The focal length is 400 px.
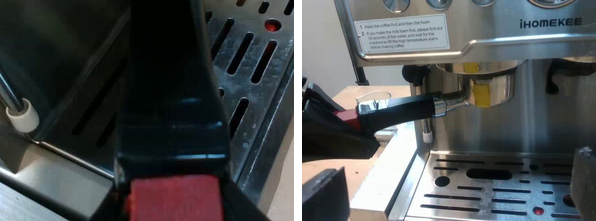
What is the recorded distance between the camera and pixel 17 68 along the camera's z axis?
0.639ft

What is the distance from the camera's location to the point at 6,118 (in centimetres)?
20.5

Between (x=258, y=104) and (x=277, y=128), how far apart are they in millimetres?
18

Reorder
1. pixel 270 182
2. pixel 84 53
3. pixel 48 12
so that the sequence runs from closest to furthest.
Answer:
pixel 48 12 < pixel 270 182 < pixel 84 53

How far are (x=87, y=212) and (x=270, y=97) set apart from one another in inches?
4.97

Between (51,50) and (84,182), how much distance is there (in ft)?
0.24

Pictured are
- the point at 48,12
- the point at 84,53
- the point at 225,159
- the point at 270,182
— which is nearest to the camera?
the point at 225,159

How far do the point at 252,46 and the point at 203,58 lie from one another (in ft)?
0.56

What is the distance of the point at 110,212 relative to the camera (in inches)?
3.69

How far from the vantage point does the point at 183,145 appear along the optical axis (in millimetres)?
89

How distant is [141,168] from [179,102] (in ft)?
0.06

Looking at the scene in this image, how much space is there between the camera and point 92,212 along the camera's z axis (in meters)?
0.09

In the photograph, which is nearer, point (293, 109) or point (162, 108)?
point (162, 108)

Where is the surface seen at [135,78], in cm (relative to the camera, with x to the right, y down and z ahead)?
(-0.3, -0.8, 10.1)

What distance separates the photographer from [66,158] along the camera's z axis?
228 millimetres

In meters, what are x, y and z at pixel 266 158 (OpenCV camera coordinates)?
(0.067, 0.027, 0.225)

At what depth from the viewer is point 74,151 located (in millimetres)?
228

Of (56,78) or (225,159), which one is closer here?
(225,159)

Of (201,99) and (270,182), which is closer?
(201,99)

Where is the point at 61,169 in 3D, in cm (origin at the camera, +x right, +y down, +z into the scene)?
(-4.8, 3.3, 22.6)

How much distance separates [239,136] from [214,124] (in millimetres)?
142

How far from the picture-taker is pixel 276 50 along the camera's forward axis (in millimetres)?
261

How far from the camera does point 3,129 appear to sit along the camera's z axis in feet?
0.68
